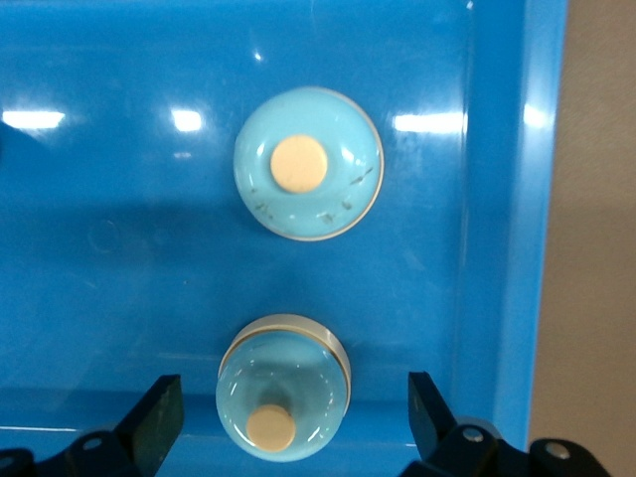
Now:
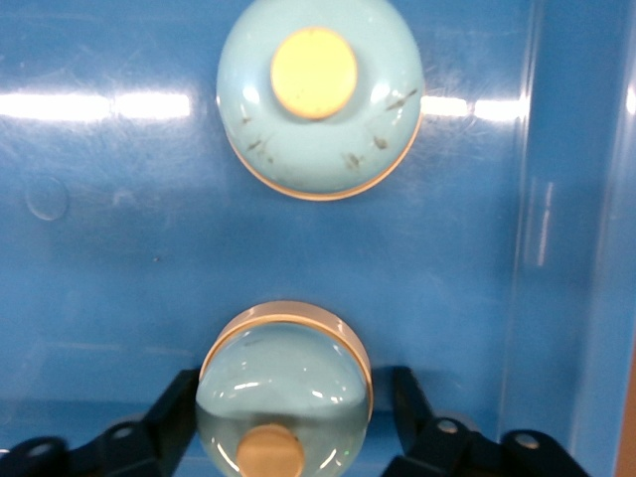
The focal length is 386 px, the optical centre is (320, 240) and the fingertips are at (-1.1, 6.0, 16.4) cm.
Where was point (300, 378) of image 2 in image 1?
[294, 372]
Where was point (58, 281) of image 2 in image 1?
[110, 299]
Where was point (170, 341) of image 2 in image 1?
[195, 344]
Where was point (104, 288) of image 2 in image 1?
[145, 304]
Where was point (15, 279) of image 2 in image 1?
[78, 297]
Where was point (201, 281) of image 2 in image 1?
[220, 298]
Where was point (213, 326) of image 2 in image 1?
[229, 333]
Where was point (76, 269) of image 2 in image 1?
[124, 290]
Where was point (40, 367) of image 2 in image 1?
[89, 364]
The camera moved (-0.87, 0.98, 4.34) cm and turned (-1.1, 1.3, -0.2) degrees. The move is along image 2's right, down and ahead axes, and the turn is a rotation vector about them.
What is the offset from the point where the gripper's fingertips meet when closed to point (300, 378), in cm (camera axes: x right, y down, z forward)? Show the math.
Match in image 1: (294, 372)
Lens distortion: small
Without the rotation = (294, 372) rotated by (1.1, -1.3, 0.2) degrees = (285, 364)
Shift in x = 285 − 300 = -15 px
Pixels from centre = 285 − 320 = -35 px
Depth = (focal length × move right − pixels from centre × move ahead) / shift = (386 × (-0.87) − (-35) × 4.34) / (-15) = (-335.82 − (-151.9)) / (-15) = -183.92 / (-15) = 12.3 cm
Right of the camera = (x − centre x) × depth / focal length = (300 − 320) × 12.3 / 386 = -0.6 cm
Down from the camera = (y − centre y) × depth / focal length = (378 − 240) × 12.3 / 386 = 4.4 cm
From the fingertips = (right, down, depth) − fingertips = (-0.6, 4.4, 12.3) − (-1.1, 6.0, 16.4) = (0.5, -1.6, -4.1) cm
If I closed now, would that point be between the fingertips? no
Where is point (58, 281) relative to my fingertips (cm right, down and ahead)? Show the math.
Match in image 1: (110, 299)
Lens distortion: small
Without the rotation = (110, 299) rotated by (1.1, -1.3, 0.2) degrees = (99, 291)
Shift in x = 99 − 58 = 41 px
Pixels from centre = 99 − 320 = -221 px
Depth = (focal length × move right − pixels from centre × move ahead) / shift = (386 × (-0.87) − (-221) × 4.34) / 41 = (-335.82 − (-959.14)) / 41 = 623.32 / 41 = 15.2 cm
Right of the camera ≈ -10.5 cm
Down from the camera ≈ 1.7 cm
From the fingertips = (right, down, depth) − fingertips = (-10.5, 1.7, 15.2) − (-1.1, 6.0, 16.4) = (-9.4, -4.3, -1.2) cm
If I closed now, would that point be between the fingertips? no
